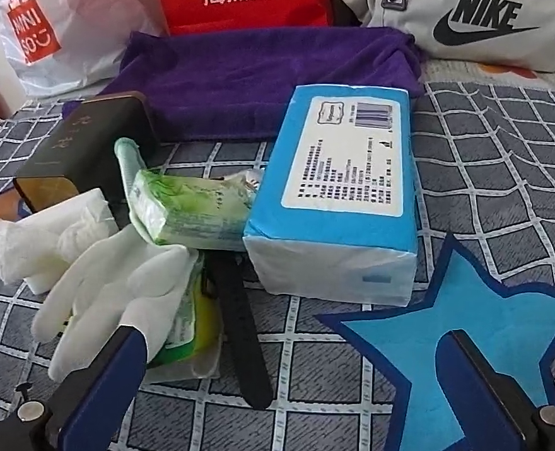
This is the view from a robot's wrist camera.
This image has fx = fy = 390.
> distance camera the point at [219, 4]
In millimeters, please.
450
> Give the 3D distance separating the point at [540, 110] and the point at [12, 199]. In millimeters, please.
575
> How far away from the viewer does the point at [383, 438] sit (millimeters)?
165
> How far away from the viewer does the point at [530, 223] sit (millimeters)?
230
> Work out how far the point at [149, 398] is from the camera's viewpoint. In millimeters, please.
194
